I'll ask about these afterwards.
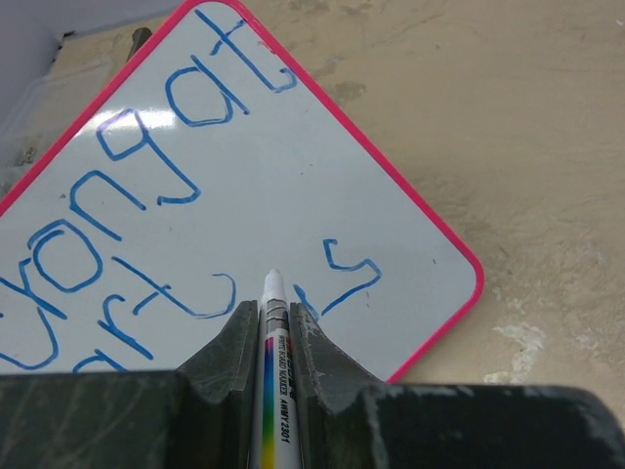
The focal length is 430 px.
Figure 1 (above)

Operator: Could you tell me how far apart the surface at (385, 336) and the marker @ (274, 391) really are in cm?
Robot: approximately 20.9 cm
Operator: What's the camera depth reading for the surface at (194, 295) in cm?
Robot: approximately 27.6 cm
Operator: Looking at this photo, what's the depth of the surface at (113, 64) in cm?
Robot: approximately 64.8 cm
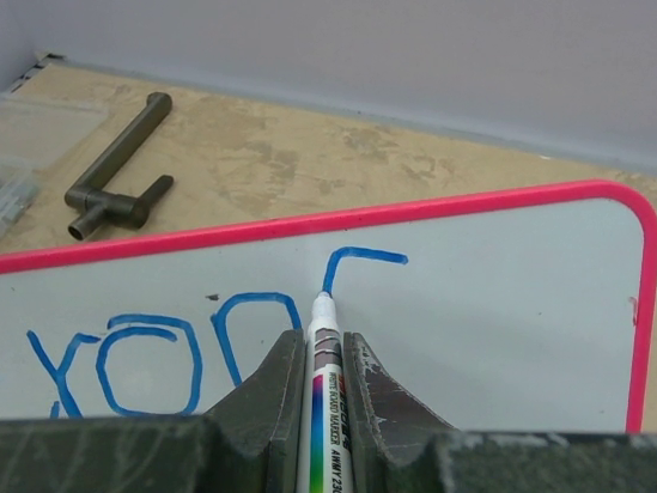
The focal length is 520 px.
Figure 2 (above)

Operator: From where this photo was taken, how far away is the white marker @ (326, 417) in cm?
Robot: approximately 10.3 cm
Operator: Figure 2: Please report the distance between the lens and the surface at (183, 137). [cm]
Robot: approximately 62.4 cm
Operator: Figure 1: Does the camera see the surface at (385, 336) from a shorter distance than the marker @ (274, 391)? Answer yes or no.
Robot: no
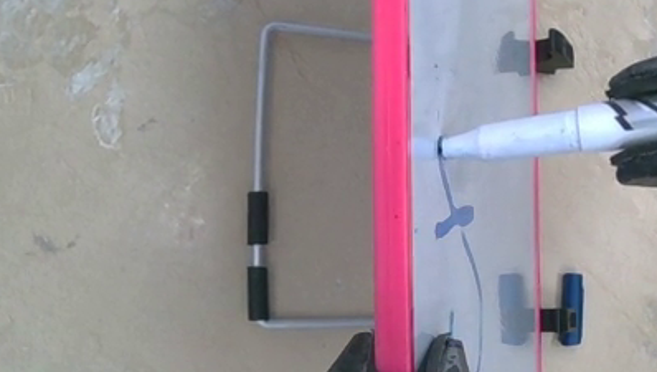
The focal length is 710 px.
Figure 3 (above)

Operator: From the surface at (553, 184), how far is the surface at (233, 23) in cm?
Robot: approximately 19.6 cm
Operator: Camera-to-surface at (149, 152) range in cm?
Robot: approximately 35.7 cm
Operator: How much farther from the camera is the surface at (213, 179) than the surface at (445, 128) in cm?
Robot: approximately 21.3 cm
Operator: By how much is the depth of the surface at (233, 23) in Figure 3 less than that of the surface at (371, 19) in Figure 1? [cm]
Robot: 10.9 cm
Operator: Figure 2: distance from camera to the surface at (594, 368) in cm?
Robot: approximately 19.8 cm
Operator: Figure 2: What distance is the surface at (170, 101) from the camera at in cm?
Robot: approximately 65.3 cm
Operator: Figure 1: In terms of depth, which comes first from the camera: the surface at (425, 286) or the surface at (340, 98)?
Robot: the surface at (425, 286)
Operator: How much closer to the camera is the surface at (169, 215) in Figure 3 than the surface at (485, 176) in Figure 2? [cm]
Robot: 18.9 cm
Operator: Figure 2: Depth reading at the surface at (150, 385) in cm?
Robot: approximately 19.3 cm
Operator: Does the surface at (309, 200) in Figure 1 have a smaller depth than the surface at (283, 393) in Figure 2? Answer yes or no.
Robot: no
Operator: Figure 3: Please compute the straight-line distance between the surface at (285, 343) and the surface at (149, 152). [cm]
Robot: approximately 11.2 cm
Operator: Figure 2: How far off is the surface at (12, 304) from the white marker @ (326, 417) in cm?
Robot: approximately 13.5 cm
